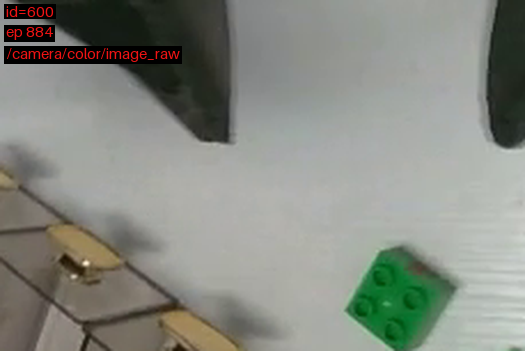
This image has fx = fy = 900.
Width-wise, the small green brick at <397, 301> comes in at three centimetres.
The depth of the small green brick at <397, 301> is thirty-seven centimetres.
